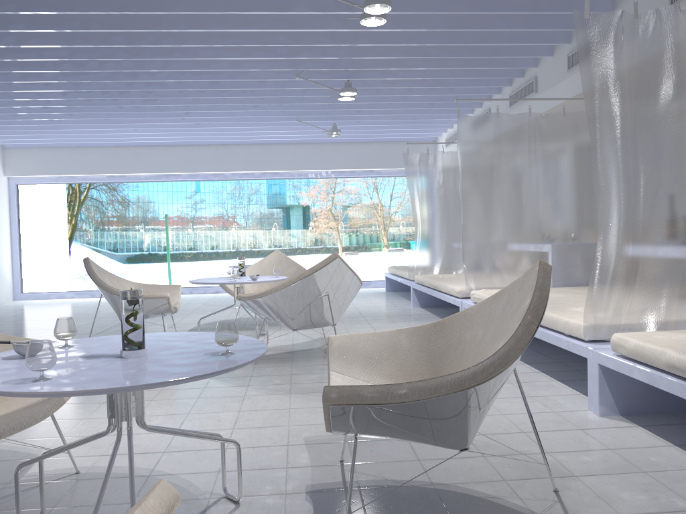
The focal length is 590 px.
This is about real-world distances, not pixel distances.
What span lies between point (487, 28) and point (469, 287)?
2061mm

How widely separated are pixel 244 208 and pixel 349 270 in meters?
7.70

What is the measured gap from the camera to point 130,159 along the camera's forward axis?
9.60 m

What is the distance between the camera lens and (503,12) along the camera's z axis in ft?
14.1

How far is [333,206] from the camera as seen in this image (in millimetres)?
11651

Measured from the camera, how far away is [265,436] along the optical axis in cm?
258

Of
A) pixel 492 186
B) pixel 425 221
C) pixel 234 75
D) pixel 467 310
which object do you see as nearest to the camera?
pixel 467 310

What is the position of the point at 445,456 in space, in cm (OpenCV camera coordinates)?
(39, 77, 228)

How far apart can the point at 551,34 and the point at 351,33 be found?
5.61 feet

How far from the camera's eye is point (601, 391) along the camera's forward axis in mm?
2711

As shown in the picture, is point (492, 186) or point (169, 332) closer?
point (169, 332)

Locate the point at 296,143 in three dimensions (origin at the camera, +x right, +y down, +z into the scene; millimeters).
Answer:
(-768, -1872, 9793)

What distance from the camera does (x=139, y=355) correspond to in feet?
5.41

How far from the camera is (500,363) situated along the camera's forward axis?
1.55 m

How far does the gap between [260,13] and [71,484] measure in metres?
3.29

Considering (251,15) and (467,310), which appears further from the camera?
(251,15)

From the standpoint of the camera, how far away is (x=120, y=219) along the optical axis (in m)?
11.3

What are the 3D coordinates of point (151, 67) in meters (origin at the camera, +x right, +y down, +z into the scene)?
(-1.77, -1.75, 5.48)

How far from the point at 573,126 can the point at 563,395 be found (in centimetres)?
277

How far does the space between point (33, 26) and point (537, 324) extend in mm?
4350

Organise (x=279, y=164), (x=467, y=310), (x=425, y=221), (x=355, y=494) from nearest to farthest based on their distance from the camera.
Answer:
1. (x=355, y=494)
2. (x=467, y=310)
3. (x=425, y=221)
4. (x=279, y=164)

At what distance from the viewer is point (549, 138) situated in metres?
4.96

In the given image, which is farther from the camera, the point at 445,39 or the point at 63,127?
the point at 63,127
